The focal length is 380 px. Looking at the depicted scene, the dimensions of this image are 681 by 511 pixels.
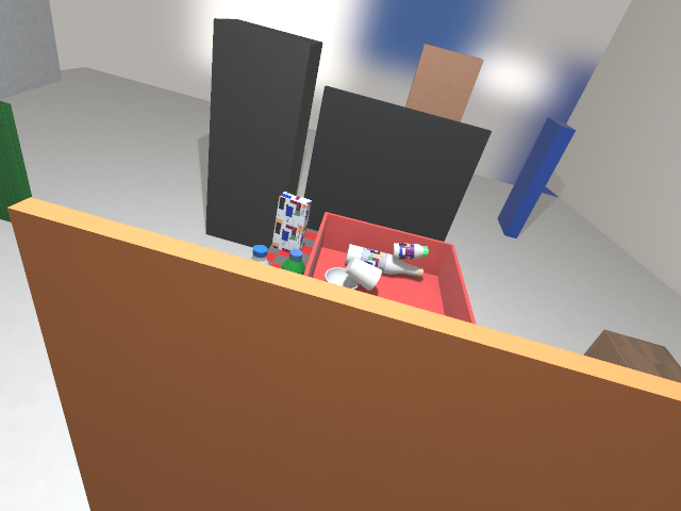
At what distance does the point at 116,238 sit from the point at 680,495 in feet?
1.605

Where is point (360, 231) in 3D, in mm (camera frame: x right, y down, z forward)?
(59, -72, 1161)

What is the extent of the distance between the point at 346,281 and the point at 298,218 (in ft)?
0.725

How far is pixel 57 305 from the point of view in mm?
324

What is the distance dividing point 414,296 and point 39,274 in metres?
0.912

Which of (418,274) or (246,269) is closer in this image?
(246,269)

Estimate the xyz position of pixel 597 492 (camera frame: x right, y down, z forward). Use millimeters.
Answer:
(221, 204, 331)

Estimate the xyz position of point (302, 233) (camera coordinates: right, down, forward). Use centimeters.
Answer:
(-10.9, -6.3, 110.5)

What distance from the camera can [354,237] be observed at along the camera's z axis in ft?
3.853

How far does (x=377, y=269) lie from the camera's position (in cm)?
101.4

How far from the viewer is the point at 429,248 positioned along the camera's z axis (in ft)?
3.822

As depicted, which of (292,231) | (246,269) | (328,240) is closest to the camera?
(246,269)

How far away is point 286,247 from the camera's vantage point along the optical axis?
3.722ft

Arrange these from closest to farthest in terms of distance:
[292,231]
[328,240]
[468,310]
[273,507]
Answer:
1. [273,507]
2. [468,310]
3. [292,231]
4. [328,240]

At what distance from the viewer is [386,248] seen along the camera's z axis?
1.181m

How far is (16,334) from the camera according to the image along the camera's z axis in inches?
67.42

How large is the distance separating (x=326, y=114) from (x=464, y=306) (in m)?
0.861

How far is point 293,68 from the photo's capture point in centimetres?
204.6

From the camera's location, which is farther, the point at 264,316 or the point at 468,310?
the point at 468,310

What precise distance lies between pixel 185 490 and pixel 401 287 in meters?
0.775

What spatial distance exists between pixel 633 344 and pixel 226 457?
2282 millimetres

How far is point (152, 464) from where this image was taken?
1.429 feet

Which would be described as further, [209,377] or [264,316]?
[209,377]
